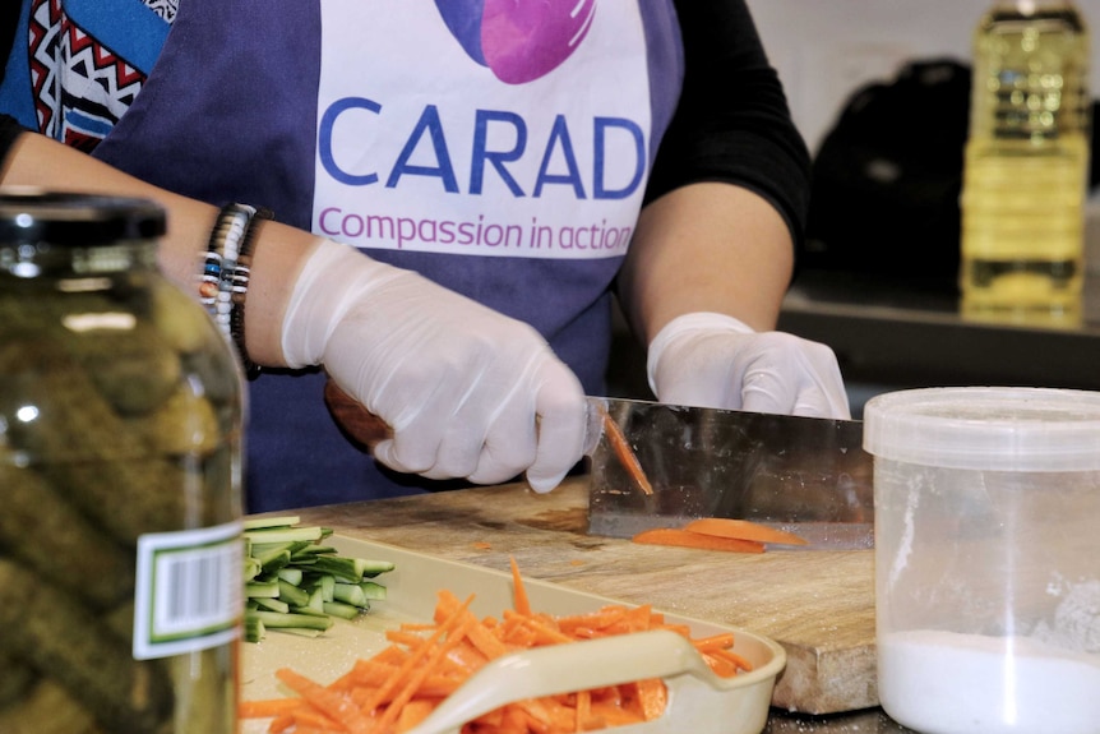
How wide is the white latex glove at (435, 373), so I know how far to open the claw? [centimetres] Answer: 9.3 cm
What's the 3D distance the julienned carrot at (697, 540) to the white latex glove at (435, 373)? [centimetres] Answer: 15.9 cm
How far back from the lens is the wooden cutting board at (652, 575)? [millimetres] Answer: 1006 mm
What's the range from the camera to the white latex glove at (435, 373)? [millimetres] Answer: 1037 mm
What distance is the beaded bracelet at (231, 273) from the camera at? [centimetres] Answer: 104.1 cm
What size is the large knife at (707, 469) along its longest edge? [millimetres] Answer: 279 mm
